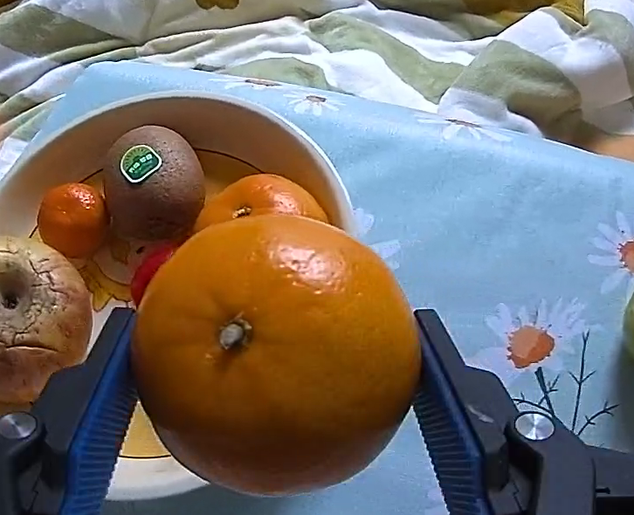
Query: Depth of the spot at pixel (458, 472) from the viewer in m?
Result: Maybe 0.081 m.
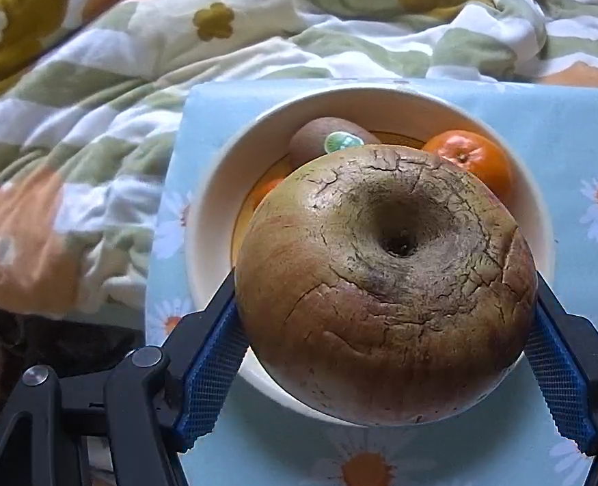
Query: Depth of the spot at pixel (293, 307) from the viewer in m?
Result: Maybe 0.079 m.
